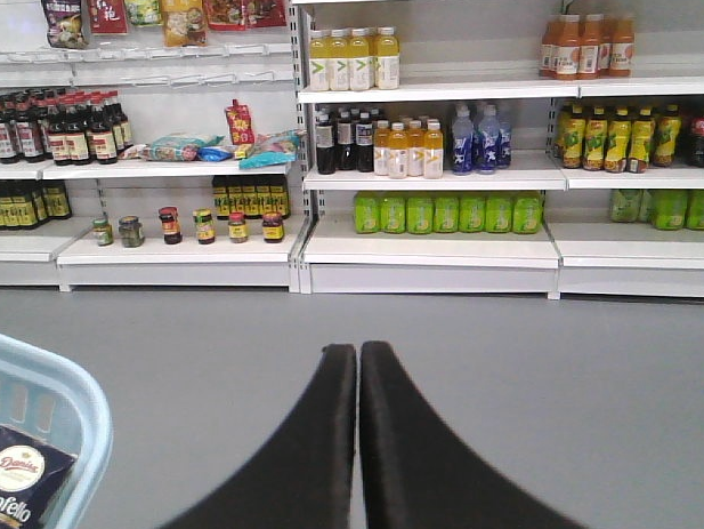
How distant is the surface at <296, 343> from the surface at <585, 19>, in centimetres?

138.7 cm

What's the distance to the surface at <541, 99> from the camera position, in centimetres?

207.6 cm

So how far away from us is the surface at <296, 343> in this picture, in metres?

1.824 m

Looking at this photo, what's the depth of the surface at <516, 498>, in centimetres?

6.7 cm

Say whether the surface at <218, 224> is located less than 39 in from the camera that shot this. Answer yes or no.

no

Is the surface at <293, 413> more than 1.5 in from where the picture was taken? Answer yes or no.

yes

